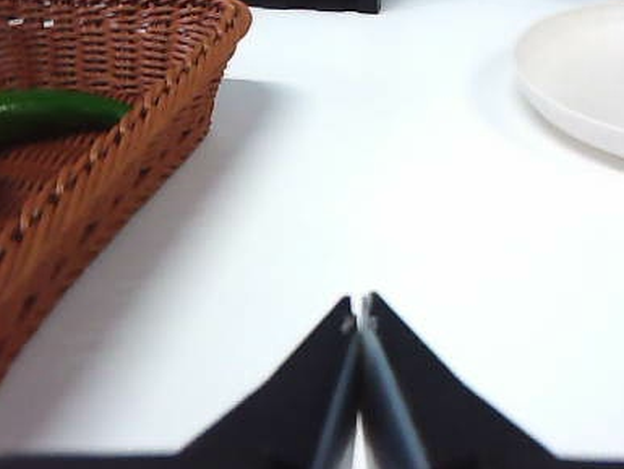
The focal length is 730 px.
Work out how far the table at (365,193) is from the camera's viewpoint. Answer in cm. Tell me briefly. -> It's roughly 36.5 centimeters from the lens.
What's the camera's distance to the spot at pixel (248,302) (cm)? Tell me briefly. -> Close to 30.7 centimeters.
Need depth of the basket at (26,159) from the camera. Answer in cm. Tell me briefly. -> Around 38.3 centimeters.
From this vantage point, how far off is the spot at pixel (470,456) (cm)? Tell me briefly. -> Looks like 7.9 centimeters.
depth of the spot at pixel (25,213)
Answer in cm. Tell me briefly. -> Its depth is about 25.0 centimeters.
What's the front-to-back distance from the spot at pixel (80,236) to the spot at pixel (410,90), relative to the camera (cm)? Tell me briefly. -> Something like 14.9 centimeters.
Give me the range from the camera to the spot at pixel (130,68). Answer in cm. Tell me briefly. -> Roughly 43.9 centimeters.
